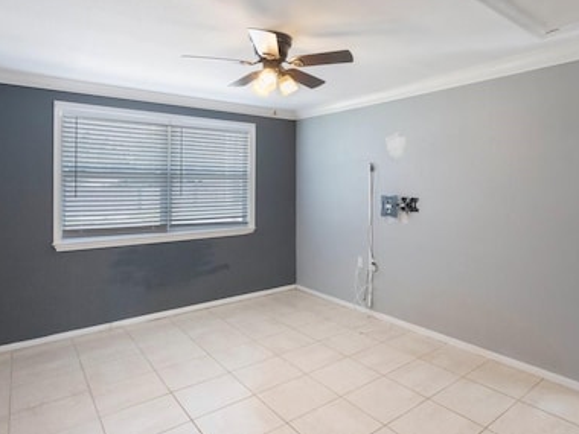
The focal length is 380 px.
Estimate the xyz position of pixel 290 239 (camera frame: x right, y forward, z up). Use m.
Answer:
(0.07, 5.22, -0.28)

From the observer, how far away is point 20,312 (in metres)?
3.85

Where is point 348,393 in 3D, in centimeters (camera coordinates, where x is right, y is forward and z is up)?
(43, 266, -119)

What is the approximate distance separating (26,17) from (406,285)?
3.44 m

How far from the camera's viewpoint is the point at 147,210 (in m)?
4.34

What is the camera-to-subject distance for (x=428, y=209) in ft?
11.1

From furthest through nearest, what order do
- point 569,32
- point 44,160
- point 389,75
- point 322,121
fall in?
point 322,121 > point 44,160 > point 389,75 > point 569,32

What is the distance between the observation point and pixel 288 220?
17.0ft

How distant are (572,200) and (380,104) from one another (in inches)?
82.7

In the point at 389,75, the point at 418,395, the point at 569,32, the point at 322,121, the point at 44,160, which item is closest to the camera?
the point at 569,32

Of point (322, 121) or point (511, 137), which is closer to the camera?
point (511, 137)

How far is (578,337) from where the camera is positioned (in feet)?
7.66

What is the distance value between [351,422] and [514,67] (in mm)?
2694

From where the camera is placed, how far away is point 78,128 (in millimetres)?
3958

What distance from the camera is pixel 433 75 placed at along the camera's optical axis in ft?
10.0

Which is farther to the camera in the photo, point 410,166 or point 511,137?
point 410,166

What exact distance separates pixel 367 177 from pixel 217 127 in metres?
1.88

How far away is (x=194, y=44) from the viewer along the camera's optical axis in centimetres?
268

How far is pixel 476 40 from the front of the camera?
2230mm

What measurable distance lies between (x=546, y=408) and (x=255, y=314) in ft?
9.51

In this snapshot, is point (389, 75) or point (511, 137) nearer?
point (511, 137)

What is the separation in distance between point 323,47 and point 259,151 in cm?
246

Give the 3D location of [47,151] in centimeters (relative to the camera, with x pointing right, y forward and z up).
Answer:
(-207, 382, 61)
